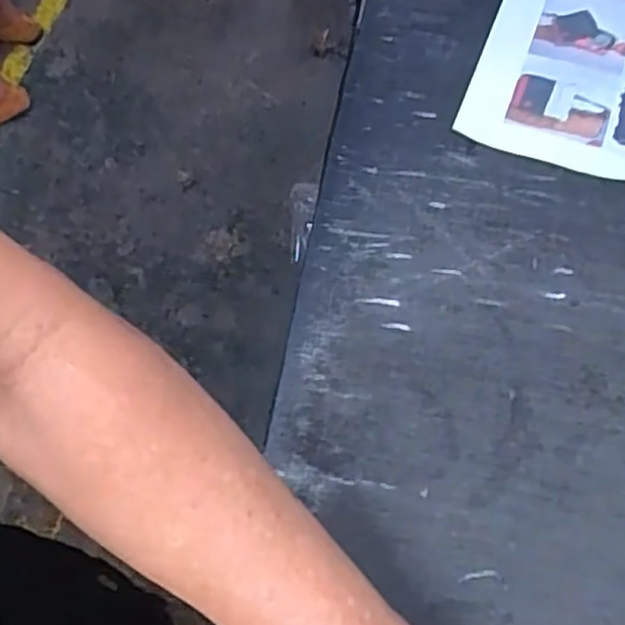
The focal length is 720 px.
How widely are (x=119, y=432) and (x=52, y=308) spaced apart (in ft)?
0.18

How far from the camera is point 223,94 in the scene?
1781 millimetres

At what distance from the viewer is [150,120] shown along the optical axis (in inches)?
68.27

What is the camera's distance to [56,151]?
1752 mm

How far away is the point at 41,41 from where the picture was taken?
194.9cm

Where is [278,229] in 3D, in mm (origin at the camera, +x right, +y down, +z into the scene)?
(-74, -183, 1568)

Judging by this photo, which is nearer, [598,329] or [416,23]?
[598,329]

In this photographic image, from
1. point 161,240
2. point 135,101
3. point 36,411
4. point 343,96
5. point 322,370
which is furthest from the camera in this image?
point 135,101

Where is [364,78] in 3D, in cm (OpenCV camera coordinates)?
(4.2, -18.8, 56.6)

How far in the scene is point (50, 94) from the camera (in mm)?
1914

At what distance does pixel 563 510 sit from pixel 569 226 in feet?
0.63

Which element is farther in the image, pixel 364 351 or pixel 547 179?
pixel 547 179

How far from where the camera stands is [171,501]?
29.6 centimetres

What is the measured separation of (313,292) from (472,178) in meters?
0.15

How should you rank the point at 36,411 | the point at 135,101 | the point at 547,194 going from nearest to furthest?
the point at 36,411 < the point at 547,194 < the point at 135,101

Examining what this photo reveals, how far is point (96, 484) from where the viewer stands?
0.29 metres

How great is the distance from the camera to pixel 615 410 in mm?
438

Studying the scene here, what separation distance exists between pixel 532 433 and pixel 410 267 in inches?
5.21

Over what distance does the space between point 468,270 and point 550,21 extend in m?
0.26

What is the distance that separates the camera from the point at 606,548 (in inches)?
15.87

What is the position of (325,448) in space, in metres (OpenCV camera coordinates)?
(0.008, 0.080, 0.435)

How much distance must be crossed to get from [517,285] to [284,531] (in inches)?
9.70
